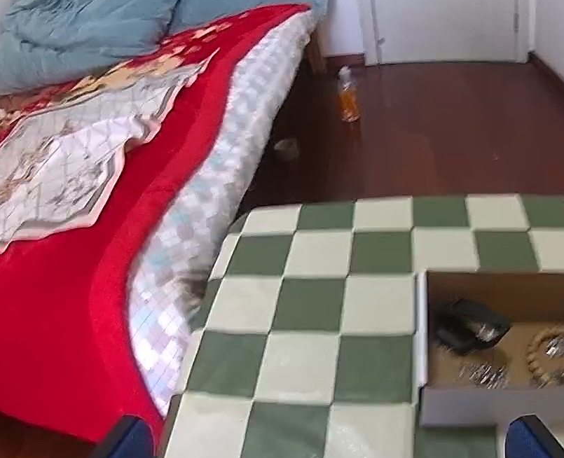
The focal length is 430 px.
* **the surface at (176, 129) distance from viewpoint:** 82.1 centimetres
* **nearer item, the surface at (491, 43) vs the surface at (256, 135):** the surface at (256, 135)
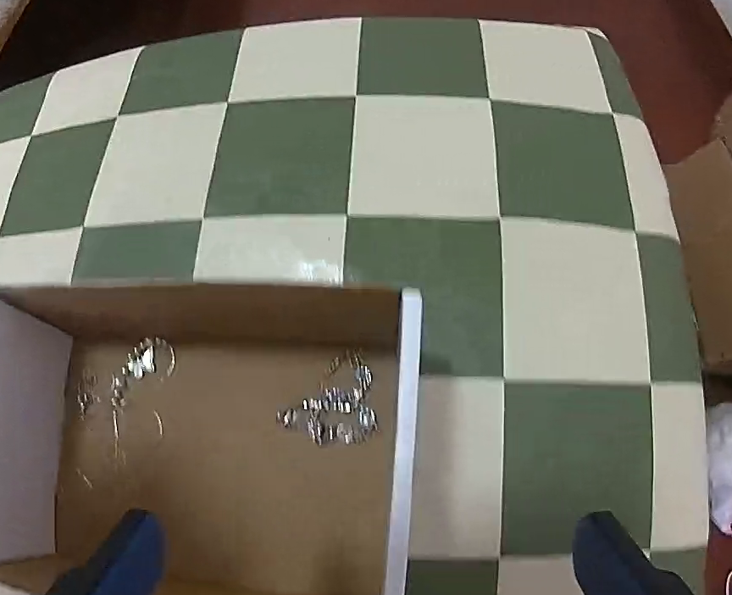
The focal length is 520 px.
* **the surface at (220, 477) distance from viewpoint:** 21.9 centimetres
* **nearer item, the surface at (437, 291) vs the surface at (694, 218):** the surface at (437, 291)
